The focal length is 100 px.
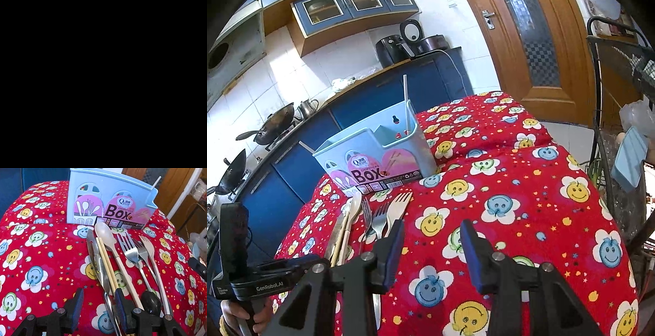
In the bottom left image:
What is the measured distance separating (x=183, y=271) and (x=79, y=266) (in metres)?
0.233

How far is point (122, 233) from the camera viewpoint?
0.689ft

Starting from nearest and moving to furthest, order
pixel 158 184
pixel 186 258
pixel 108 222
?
pixel 108 222, pixel 186 258, pixel 158 184

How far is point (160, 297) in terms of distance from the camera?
0.140 m

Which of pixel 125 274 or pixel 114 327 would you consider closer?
pixel 114 327

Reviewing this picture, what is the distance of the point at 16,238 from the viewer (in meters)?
0.144

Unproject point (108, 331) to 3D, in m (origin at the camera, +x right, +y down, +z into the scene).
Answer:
(0.006, 0.091, 0.096)

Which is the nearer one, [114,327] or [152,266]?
[114,327]

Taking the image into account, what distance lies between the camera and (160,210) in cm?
132.4

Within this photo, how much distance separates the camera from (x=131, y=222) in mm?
222

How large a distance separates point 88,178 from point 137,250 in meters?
0.144

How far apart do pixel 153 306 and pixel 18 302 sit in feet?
0.598

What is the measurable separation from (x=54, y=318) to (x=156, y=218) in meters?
0.376

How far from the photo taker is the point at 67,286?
123 mm

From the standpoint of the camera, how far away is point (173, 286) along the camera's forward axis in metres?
0.159

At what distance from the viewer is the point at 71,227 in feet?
0.614

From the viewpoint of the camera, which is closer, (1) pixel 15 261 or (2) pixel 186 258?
(1) pixel 15 261

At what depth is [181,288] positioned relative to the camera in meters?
0.161

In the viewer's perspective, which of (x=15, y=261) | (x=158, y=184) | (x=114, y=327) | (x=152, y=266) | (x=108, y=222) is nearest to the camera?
(x=114, y=327)

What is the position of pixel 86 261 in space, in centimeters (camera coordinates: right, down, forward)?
(-2.5, 1.4, 15.1)

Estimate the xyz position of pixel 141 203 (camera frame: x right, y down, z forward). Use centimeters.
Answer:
(7.4, -9.7, 18.1)

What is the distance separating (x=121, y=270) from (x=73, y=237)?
0.094 meters

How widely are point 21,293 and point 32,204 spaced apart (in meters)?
0.231
